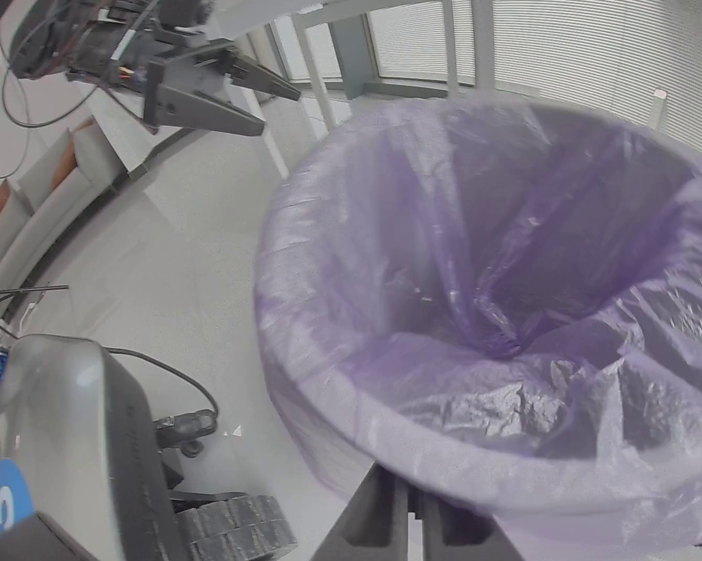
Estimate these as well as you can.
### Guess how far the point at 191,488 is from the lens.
The depth is 27.6 cm.

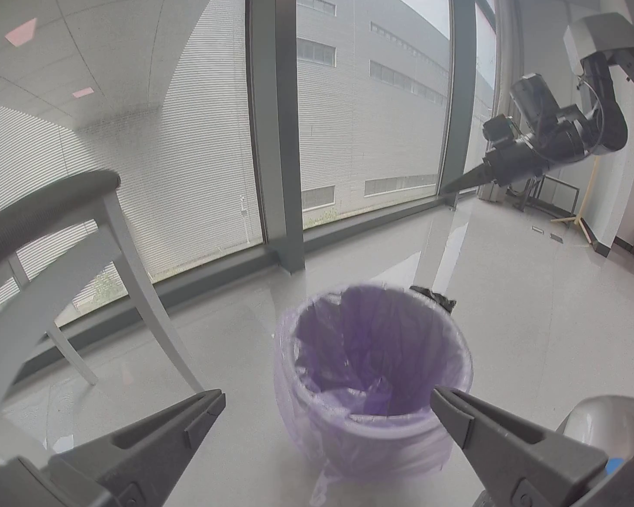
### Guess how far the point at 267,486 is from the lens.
The depth is 23.9 cm.

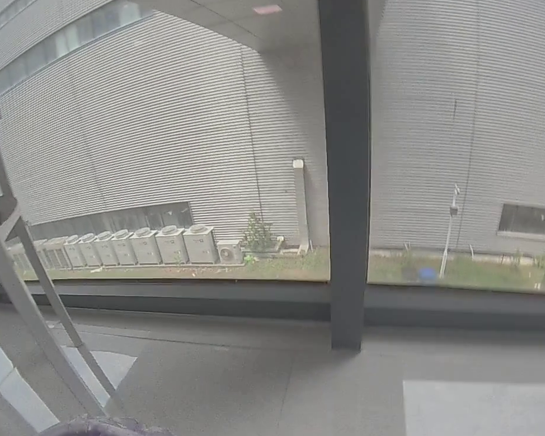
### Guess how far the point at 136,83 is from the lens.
The depth is 67.9 cm.

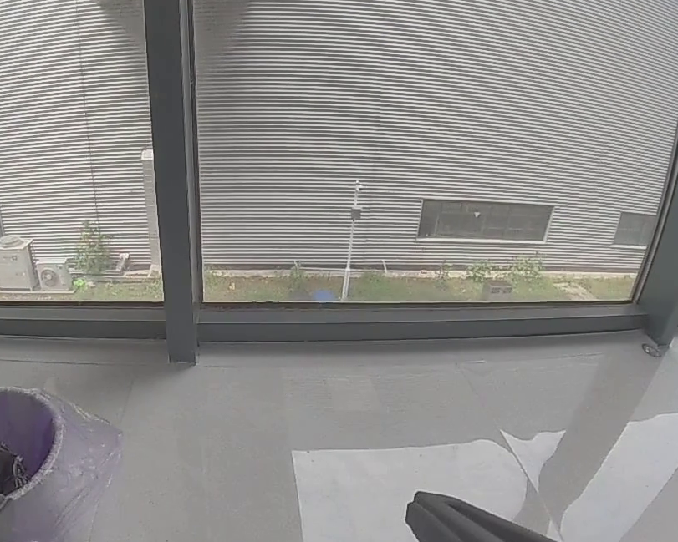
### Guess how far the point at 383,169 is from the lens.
The depth is 102.6 cm.

